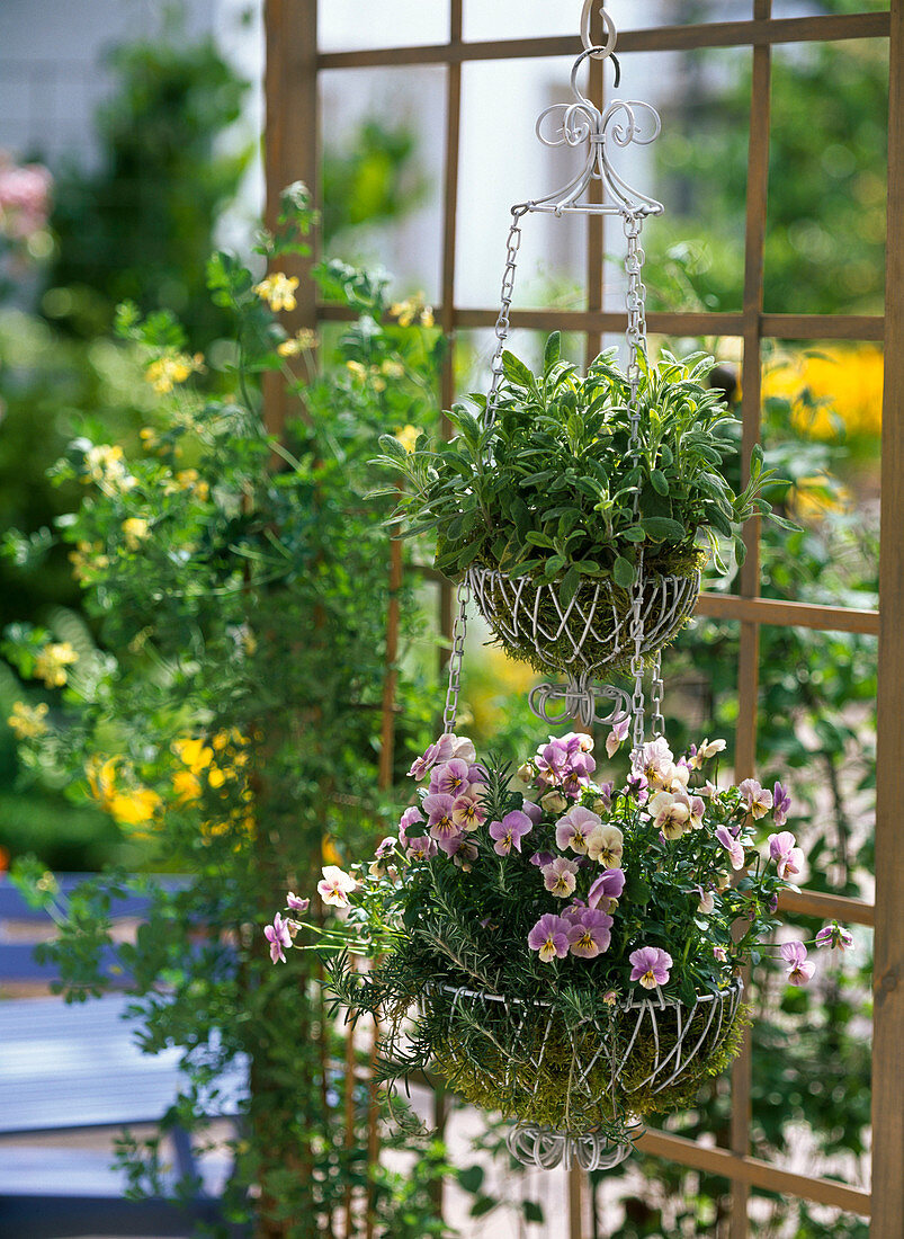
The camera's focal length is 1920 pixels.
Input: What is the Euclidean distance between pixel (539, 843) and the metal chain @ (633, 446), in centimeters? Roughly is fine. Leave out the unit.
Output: 31
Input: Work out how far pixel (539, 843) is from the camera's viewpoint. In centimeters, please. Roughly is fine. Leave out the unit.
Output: 146
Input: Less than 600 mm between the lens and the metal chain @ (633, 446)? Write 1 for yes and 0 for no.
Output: 0
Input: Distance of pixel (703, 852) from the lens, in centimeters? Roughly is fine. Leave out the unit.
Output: 148
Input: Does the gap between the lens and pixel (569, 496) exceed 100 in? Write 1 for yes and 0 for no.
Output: 0
